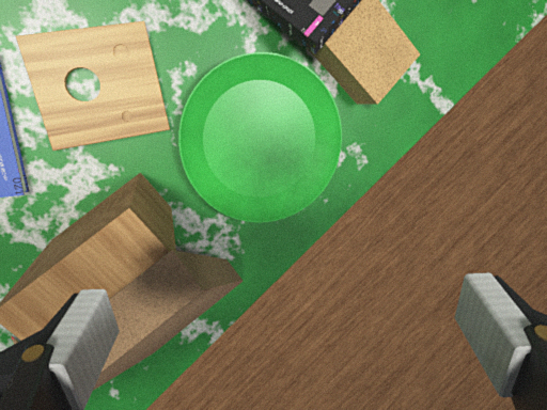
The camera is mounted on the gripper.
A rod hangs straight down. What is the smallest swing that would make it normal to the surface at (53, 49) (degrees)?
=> About 0°
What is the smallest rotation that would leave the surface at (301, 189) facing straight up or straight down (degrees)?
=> About 31°
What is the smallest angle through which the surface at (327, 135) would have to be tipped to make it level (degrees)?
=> About 32°
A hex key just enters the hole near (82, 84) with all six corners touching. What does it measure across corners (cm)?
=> About 2.9cm
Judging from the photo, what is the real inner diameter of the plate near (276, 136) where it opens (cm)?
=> About 16.4cm
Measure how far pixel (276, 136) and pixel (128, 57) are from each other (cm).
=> About 15.6cm
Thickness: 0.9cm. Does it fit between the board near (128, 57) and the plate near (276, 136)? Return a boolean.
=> True
